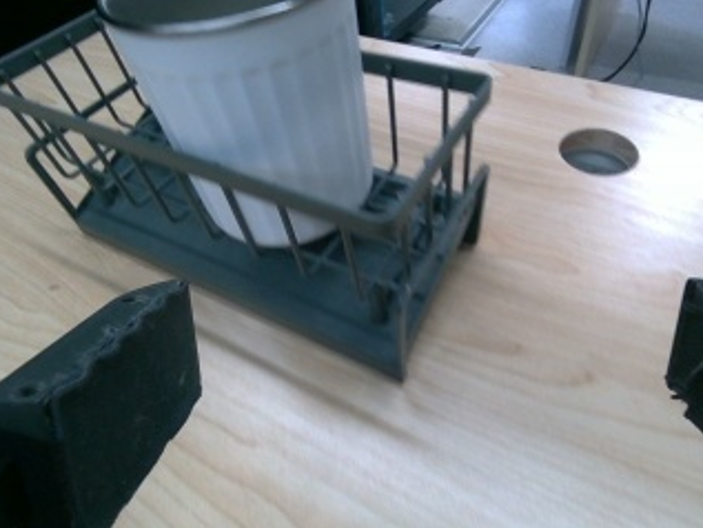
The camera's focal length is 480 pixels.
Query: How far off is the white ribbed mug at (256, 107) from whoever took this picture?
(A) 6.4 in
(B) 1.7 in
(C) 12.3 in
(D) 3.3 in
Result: A
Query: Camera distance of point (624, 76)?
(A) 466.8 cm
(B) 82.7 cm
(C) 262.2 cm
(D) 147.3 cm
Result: D
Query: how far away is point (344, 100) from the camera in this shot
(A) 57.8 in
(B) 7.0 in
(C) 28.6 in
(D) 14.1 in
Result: B
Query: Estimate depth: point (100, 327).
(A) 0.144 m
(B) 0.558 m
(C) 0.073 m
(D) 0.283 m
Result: C
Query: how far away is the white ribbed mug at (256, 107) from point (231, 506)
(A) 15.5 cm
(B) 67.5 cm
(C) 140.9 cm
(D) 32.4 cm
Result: A
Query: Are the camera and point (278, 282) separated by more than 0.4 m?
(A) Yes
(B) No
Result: B
